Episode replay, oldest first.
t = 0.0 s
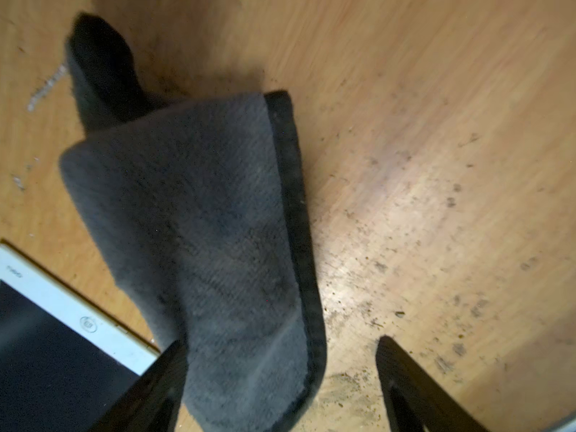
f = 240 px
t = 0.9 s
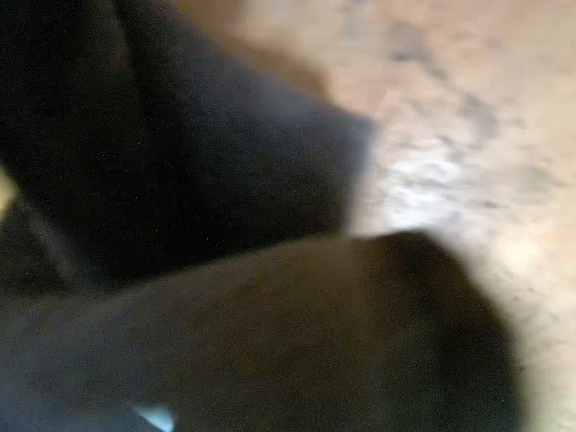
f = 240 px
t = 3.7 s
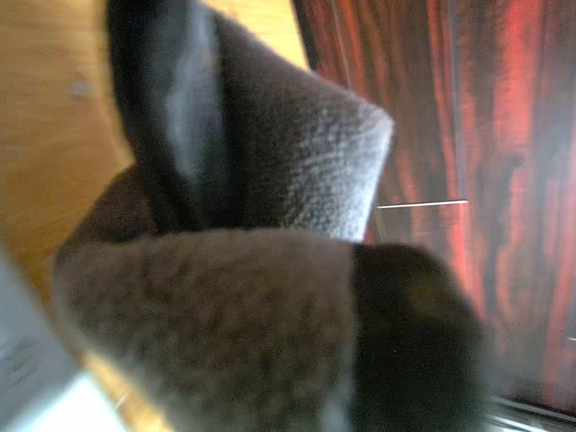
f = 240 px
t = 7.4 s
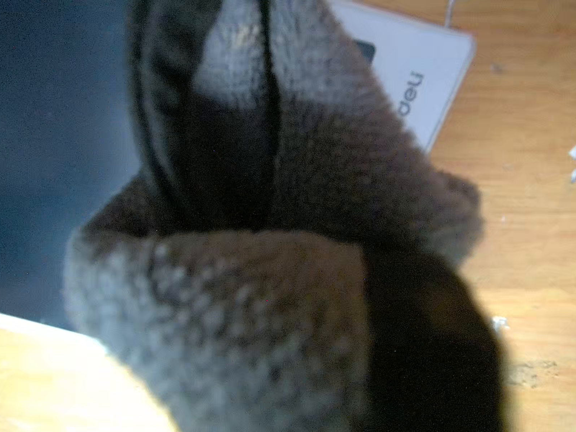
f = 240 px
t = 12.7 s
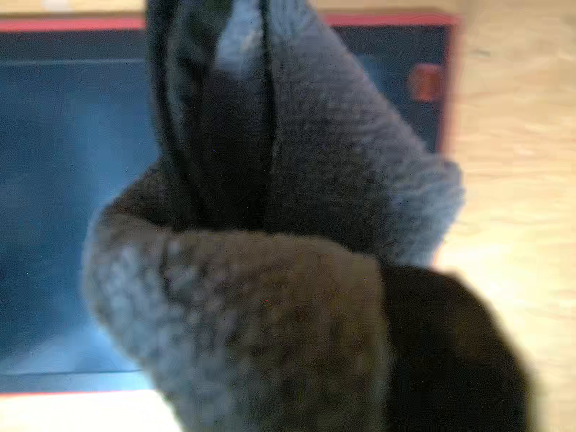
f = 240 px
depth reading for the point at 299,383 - 34 mm
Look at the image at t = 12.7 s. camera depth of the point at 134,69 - 85 mm
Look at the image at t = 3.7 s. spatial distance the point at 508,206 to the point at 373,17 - 278 mm
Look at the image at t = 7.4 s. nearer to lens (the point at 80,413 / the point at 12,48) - The point at 12,48
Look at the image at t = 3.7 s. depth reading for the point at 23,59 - 85 mm
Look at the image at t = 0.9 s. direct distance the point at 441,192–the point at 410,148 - 15 mm
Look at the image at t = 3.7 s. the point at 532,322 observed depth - 392 mm
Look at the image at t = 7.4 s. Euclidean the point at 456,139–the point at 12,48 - 146 mm
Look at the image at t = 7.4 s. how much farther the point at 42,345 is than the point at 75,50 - 45 mm
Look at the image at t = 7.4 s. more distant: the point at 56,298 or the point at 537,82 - The point at 56,298
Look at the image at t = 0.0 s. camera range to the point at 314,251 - 141 mm
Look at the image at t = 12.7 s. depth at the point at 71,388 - 110 mm
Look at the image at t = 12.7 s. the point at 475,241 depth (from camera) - 111 mm
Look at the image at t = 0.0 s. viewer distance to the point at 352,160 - 125 mm
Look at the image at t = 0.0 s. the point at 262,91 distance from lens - 117 mm
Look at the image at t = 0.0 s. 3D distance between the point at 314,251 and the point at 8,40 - 196 mm
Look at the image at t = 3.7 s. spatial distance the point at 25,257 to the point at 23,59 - 71 mm
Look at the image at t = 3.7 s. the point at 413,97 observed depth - 316 mm
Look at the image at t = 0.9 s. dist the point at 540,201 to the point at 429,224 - 26 mm
